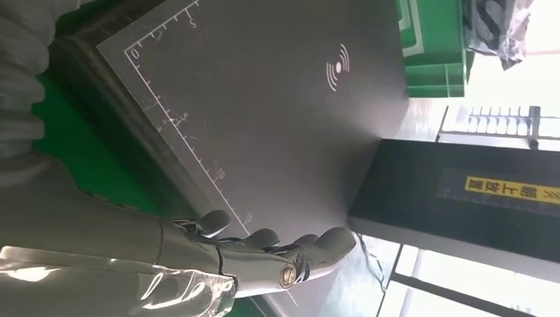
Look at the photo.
Taking the point at x=261, y=222 as the closer one, how much farther is the point at x=504, y=279? Give it in millimetres. A rough figure will do. -> About 1651 mm.
With the point at x=93, y=41 as zero, what's the depth of the point at x=99, y=137? Give it in millimetres. A rough figure will do. -> 40 mm, approximately.
What's the range from the camera to the point at x=73, y=89? Give it in millimetres. A rough figure will do. -> Approximately 165 mm.
Checking: how far is the point at x=71, y=18 from my camera right now? Give it in millimetres. A rough figure will do. -> 149 mm.
For this image, determine the depth of the point at x=81, y=32. Give it in millimetres. A rough figure will do. -> Estimated at 146 mm.
how far between the point at x=93, y=41 and the point at x=504, y=279
Give it in millimetres. A rough figure will do. -> Roughly 2361 mm in a straight line.
I'm wondering how far the point at x=261, y=222 is from the point at x=73, y=89. Give it in millimetres. A rough figure will do. -> Approximately 162 mm.
